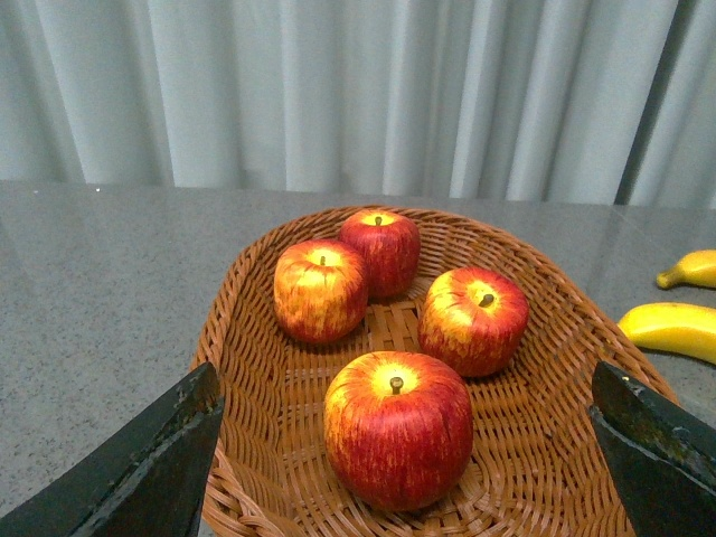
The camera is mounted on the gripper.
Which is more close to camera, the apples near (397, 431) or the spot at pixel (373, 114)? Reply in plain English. Of the two, the apples near (397, 431) and the spot at pixel (373, 114), the one nearest the camera is the apples near (397, 431).
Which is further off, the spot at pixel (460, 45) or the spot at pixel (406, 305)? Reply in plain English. Of the spot at pixel (460, 45) and the spot at pixel (406, 305), the one sitting further away is the spot at pixel (460, 45).
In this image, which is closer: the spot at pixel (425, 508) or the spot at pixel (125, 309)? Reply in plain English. Between the spot at pixel (425, 508) and the spot at pixel (125, 309), the one more in the foreground is the spot at pixel (425, 508).
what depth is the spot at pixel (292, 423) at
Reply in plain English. Relative to the camera, the spot at pixel (292, 423) sits at a depth of 26.5cm.
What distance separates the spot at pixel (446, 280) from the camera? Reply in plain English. The estimated depth of the spot at pixel (446, 280) from the camera is 29.5cm.
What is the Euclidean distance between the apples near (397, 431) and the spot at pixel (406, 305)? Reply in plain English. From the apples near (397, 431) to the spot at pixel (406, 305) it is 19.1cm.
